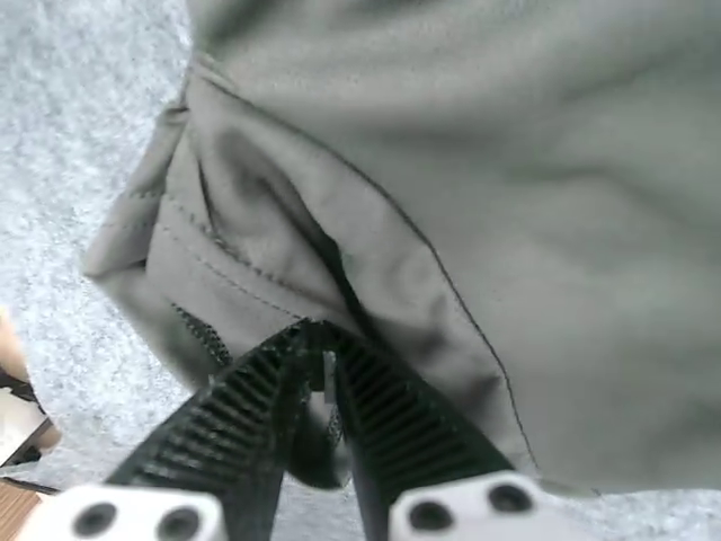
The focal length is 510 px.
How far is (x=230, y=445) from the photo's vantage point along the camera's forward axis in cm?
9.0

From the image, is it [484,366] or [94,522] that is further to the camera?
[484,366]

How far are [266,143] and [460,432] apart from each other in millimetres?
70

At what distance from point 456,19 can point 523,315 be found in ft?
0.208

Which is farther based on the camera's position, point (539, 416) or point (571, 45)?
point (539, 416)

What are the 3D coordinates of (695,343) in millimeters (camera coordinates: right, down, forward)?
(73, 17, 110)

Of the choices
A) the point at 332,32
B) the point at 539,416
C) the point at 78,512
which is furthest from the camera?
the point at 539,416

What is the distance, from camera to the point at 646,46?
8.5cm

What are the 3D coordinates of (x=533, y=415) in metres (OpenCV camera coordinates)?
(0.044, 0.037, 0.127)

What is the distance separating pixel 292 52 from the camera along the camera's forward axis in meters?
0.099

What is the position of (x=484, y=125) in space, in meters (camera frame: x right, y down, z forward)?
(0.025, -0.026, 0.096)

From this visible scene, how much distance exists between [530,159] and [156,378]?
0.480 feet

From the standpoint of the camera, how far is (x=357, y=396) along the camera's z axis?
4.09 inches

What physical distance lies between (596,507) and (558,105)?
130mm

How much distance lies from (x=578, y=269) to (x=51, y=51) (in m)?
0.135

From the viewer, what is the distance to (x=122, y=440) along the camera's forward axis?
20.4 cm

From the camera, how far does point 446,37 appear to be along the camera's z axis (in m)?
0.090

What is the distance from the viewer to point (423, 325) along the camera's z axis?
0.122 meters

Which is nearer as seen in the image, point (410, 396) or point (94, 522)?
point (94, 522)

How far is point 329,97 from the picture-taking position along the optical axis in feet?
0.328

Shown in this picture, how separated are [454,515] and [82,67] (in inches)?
5.04

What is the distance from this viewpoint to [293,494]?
210 millimetres

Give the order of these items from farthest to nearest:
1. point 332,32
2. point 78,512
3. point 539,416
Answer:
point 539,416 > point 332,32 > point 78,512
